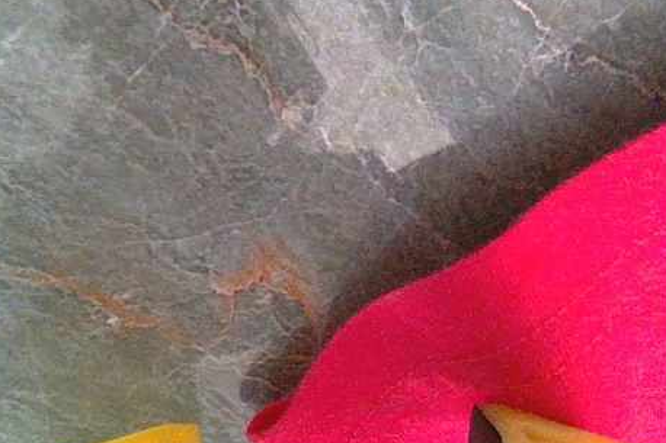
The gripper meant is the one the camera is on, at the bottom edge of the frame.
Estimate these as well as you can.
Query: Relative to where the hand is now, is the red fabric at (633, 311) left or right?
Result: From what I can see, right.
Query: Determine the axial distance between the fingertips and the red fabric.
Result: 0.008 m along the approach axis.
